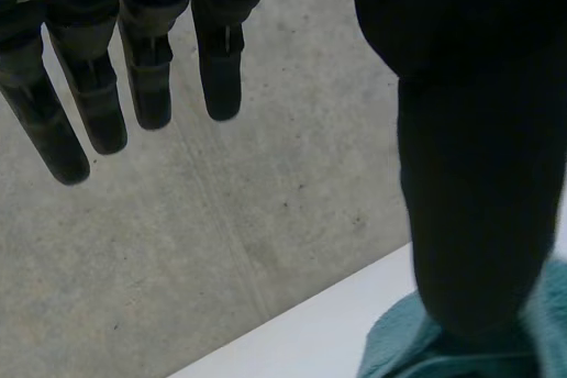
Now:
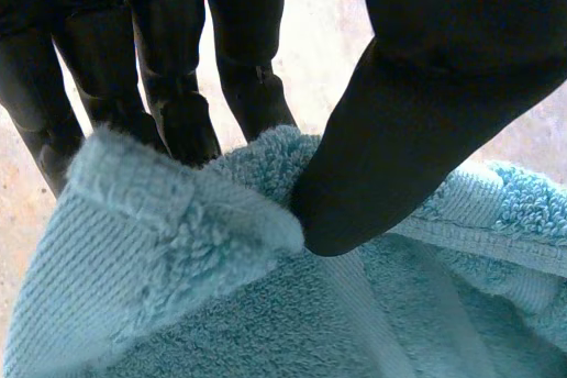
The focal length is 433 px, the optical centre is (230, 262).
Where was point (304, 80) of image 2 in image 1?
out of view
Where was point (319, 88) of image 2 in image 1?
out of view
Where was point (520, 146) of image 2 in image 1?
out of view
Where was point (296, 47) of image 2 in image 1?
out of view
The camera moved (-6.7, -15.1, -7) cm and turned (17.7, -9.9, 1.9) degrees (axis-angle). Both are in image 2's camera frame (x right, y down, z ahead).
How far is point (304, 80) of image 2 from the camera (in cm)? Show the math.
Match in image 1: out of view, so can't triangulate
Depth ≈ 86.7 cm
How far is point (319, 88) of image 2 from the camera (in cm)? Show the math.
Match in image 1: out of view, so can't triangulate
Depth ≈ 86.7 cm
